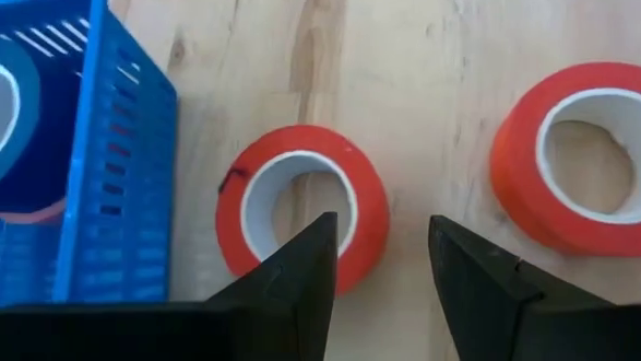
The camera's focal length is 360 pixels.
[request] If this photo were mirrored by mistake, on which side of the blue roll @ (38, 83) would the red roll @ (616, 96) appear, right or left?
[reply] Left.
[request] If I put my fingers on the left side of the red roll @ (616, 96), from the camera's view, are they between the red roll @ (616, 96) and the blue roll @ (38, 83)?
[reply] Yes.
